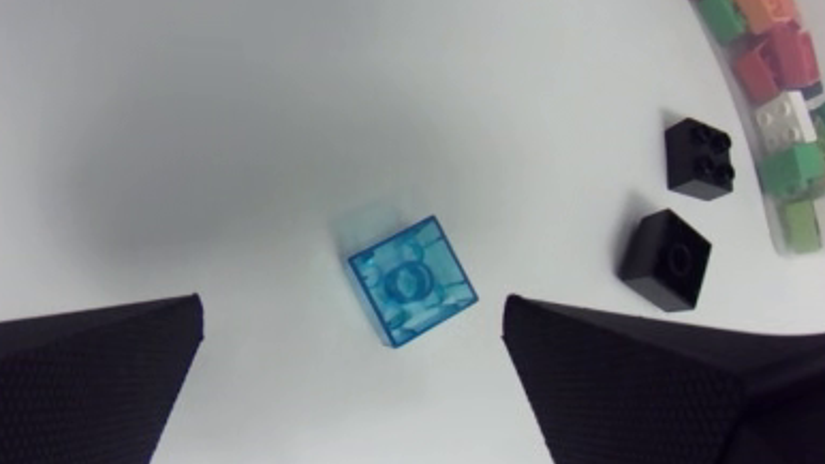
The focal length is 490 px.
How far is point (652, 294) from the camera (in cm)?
17.2
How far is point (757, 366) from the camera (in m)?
0.04
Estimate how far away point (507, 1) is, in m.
0.21
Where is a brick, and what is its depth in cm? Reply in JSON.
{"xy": [411, 276], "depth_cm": 14.9}
